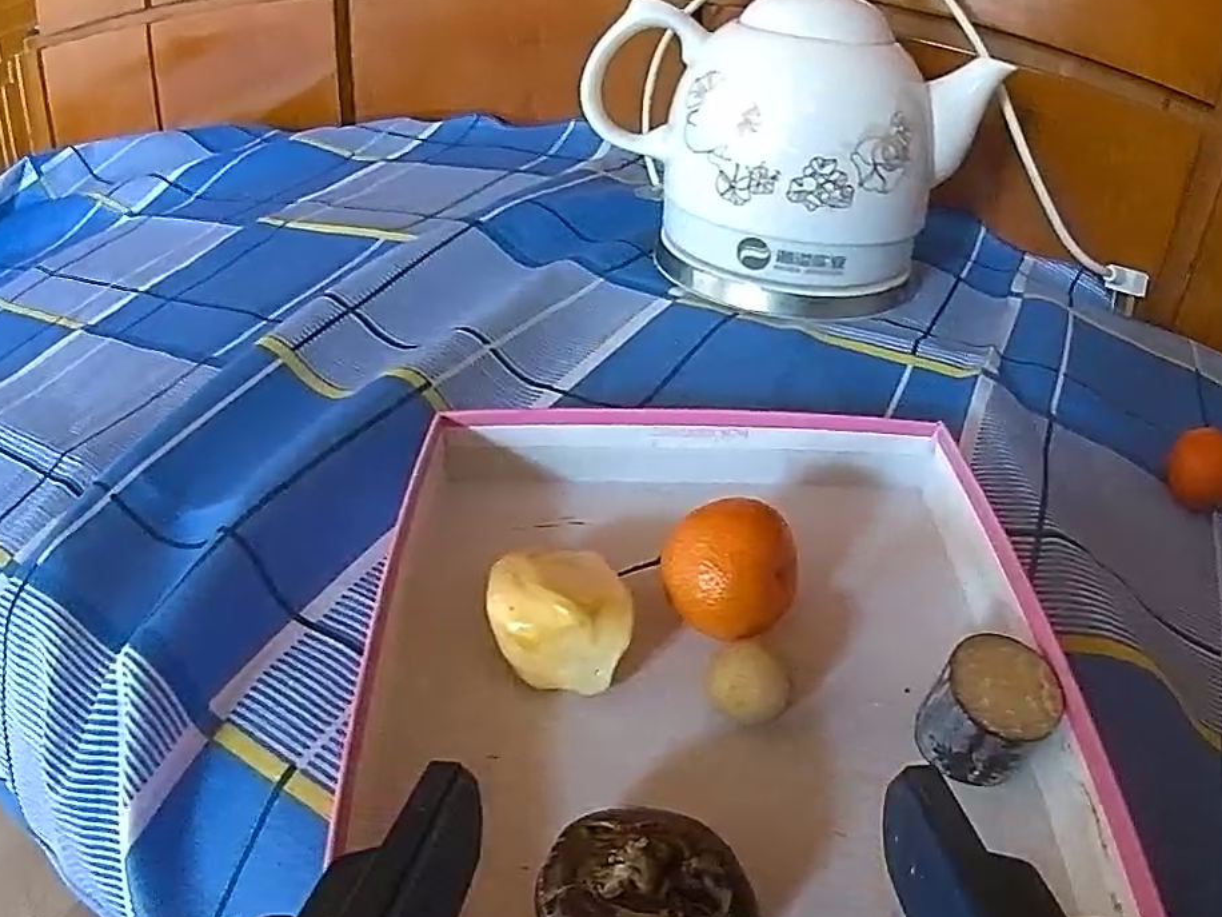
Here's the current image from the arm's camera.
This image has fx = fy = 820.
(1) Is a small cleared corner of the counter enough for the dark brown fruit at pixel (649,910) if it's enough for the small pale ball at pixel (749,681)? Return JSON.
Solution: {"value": "no"}
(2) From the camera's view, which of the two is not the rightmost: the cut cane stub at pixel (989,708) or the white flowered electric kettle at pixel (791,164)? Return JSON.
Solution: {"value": "the white flowered electric kettle"}
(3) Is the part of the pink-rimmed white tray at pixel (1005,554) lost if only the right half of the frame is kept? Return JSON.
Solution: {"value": "no"}
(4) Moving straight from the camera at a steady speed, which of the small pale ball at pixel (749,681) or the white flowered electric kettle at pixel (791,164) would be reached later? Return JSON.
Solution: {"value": "the white flowered electric kettle"}
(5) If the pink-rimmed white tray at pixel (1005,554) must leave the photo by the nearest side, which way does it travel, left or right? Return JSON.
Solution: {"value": "right"}
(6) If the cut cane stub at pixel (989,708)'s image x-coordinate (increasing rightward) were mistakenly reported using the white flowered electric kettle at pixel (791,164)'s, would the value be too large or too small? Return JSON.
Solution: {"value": "too small"}
